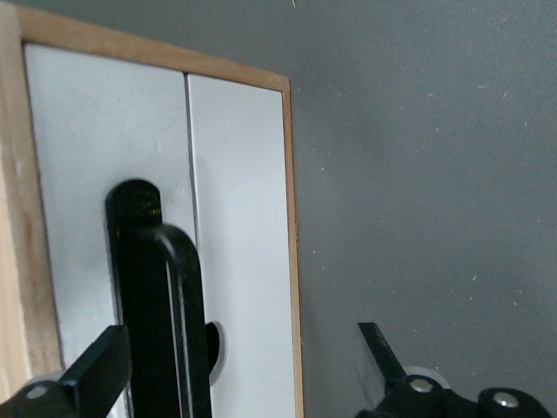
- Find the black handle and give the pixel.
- (x=160, y=298)
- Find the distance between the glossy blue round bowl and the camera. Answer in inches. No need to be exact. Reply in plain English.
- I don't see a glossy blue round bowl.
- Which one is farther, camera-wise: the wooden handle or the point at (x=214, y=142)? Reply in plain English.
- There isn't a wooden handle in this view.
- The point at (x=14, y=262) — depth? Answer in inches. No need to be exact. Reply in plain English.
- About 5 inches from the camera.
